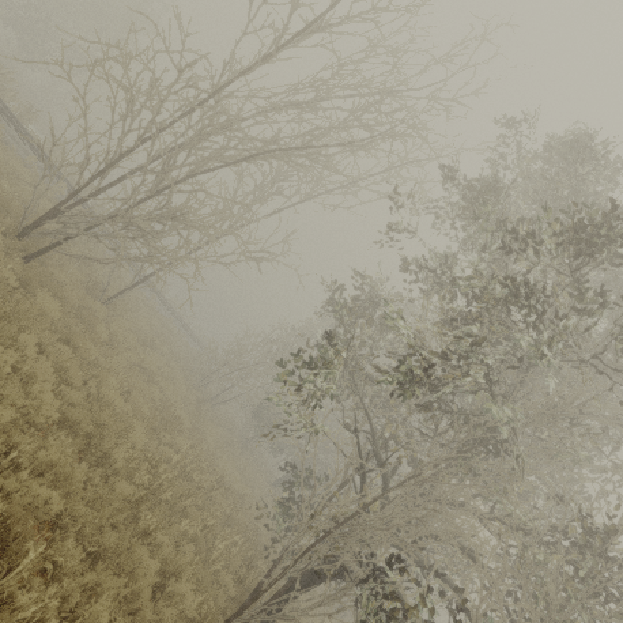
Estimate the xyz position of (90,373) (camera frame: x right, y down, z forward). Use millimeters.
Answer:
(-5242, 1398, 11020)

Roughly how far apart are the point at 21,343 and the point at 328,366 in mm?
5509

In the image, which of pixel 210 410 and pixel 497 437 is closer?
pixel 497 437

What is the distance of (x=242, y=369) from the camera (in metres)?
27.9

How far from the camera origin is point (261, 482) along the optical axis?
84.3ft

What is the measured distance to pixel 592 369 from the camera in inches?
484

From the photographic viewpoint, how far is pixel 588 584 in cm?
813

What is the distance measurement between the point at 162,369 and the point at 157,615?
41.2ft

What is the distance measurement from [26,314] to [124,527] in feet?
13.8

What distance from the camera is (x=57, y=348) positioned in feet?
31.0

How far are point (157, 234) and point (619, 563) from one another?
12765mm

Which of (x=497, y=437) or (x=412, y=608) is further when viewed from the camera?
(x=497, y=437)

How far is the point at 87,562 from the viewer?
636cm

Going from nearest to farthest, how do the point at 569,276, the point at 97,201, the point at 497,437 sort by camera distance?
the point at 569,276 → the point at 497,437 → the point at 97,201

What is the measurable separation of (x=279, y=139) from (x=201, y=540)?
1064 cm

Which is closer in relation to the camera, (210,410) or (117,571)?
(117,571)

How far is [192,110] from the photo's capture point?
1096 cm

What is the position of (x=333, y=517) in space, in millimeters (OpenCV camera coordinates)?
(494, 4081, 9246)

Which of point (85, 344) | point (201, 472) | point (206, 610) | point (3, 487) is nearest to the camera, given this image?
point (3, 487)

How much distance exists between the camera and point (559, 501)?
9091mm

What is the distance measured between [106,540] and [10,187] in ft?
41.0

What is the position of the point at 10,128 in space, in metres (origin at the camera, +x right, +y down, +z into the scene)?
(-12.30, -7.60, 18.03)
